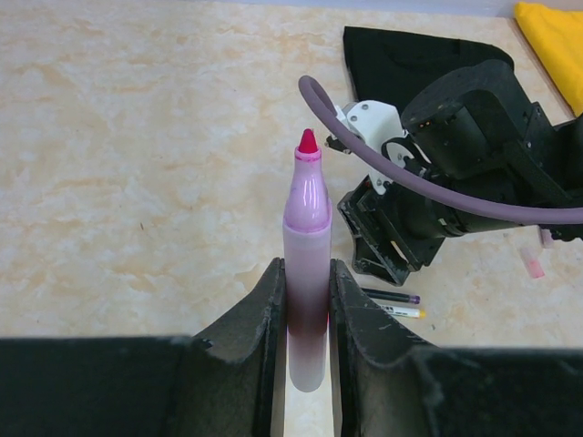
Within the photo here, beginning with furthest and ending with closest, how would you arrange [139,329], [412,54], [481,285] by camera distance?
[412,54]
[481,285]
[139,329]

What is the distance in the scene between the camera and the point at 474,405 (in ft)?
0.105

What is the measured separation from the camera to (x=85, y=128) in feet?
1.578

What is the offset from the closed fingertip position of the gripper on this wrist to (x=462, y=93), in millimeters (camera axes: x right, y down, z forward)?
(94, -93, 78)

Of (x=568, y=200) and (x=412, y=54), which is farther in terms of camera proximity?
(x=412, y=54)

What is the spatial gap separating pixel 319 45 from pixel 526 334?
0.493 metres

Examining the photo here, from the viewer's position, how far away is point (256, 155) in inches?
19.55

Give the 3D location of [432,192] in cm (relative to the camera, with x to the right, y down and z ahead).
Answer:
(7.9, -1.5, 21.7)

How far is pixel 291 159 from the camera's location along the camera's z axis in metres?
0.501

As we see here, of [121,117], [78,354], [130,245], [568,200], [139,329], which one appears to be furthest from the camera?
[121,117]

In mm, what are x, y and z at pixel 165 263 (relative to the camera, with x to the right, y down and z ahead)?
(-132, 47, 418)

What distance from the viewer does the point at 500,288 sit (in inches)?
17.96

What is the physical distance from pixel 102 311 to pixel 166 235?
97mm

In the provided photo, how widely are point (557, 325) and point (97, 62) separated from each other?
665 millimetres

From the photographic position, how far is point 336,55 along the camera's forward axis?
602 mm

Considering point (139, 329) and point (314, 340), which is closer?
point (314, 340)

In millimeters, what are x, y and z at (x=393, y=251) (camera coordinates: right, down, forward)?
(94, 31, 361)

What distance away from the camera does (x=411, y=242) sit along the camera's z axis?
13.54 inches

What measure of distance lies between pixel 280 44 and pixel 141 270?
1.289ft

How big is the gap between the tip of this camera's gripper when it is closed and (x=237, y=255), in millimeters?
292

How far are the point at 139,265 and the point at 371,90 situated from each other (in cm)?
37.6

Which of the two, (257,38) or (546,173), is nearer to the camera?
(546,173)

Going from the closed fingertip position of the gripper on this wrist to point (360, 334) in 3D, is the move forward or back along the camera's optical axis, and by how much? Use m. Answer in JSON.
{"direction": "back", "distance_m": 0.068}

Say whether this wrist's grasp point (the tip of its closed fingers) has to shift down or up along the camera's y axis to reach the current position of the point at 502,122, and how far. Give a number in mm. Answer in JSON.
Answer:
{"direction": "up", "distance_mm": 76}

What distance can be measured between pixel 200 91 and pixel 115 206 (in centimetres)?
19.6

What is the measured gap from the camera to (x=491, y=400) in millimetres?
31

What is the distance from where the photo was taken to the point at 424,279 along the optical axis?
0.448 metres
